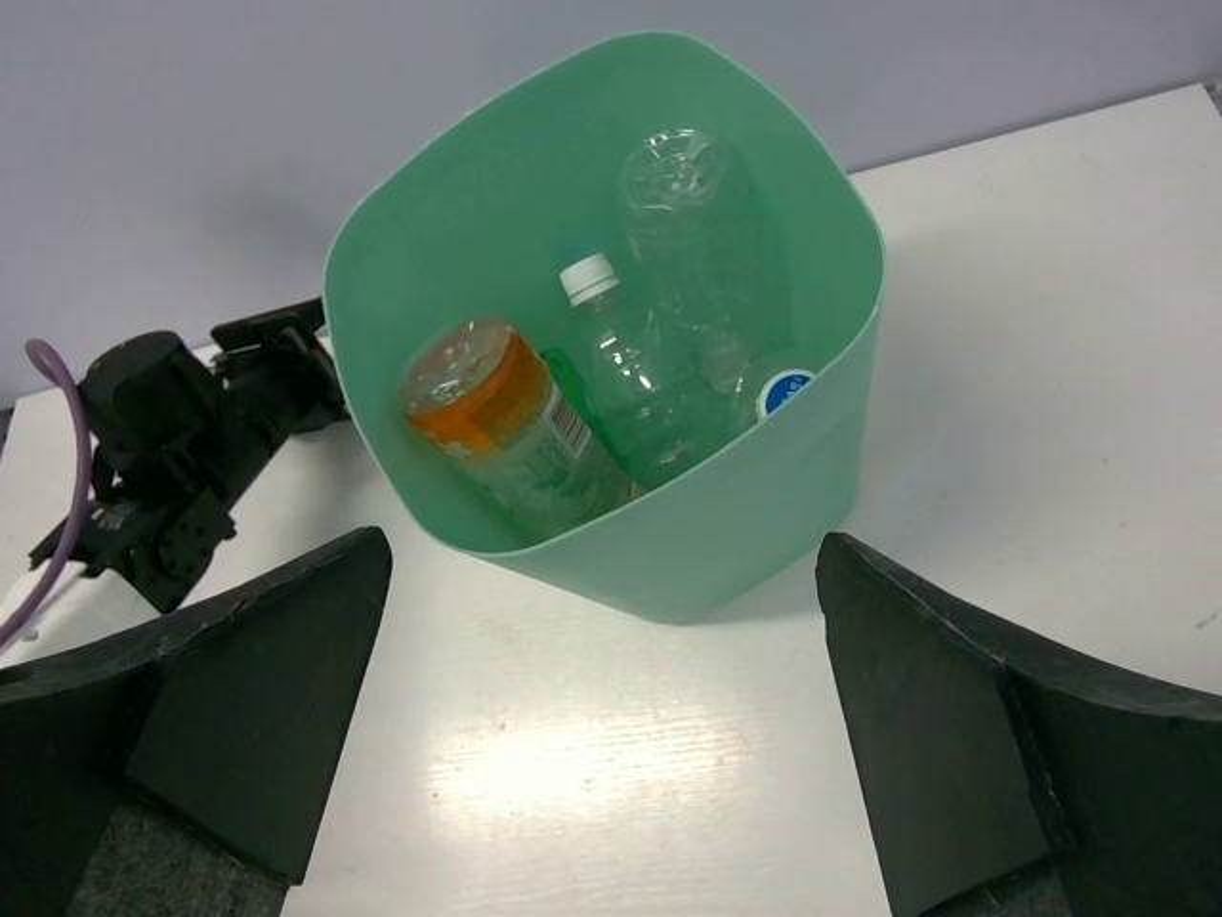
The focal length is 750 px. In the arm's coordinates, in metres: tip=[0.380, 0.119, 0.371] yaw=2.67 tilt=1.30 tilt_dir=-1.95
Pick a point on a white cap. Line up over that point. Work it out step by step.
White cap: pixel (587, 277)
Where the gripper would land: (801, 707)
Offset right in the picture ~ -0.079 m
Offset up in the picture ~ 0.212 m
Picture right, in the arm's axes = (cos(yaw), sin(yaw)) = (cos(2.67), sin(2.67)) = (-0.891, 0.454)
Picture up, in the arm's axes = (-sin(yaw), cos(yaw)) = (-0.454, -0.891)
Move = offset right * picture right + offset up * picture up = -0.079 * (-0.891, 0.454) + 0.212 * (-0.454, -0.891) = (-0.026, -0.225) m
Target = tip + move = (0.380, 0.119) + (-0.026, -0.225) = (0.354, -0.106) m
Length of the move = sqrt((-0.026)**2 + (-0.225)**2) = 0.226 m
Lined up before moving (within 0.02 m)? 0.226 >= 0.02, so no
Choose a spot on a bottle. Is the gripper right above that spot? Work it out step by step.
Bottle: pixel (478, 392)
Where the gripper would land: (801, 707)
Offset right in the picture ~ -0.104 m
Offset up in the picture ~ 0.114 m
Picture right, in the arm's axes = (cos(yaw), sin(yaw)) = (cos(2.67), sin(2.67)) = (-0.891, 0.454)
Picture up, in the arm's axes = (-sin(yaw), cos(yaw)) = (-0.454, -0.891)
Move = offset right * picture right + offset up * picture up = -0.104 * (-0.891, 0.454) + 0.114 * (-0.454, -0.891) = (0.041, -0.149) m
Target = tip + move = (0.380, 0.119) + (0.041, -0.149) = (0.421, -0.030) m
Length of the move = sqrt(0.041**2 + (-0.149)**2) = 0.155 m
Lined up (within 0.02 m)? 0.155 >= 0.02, so no
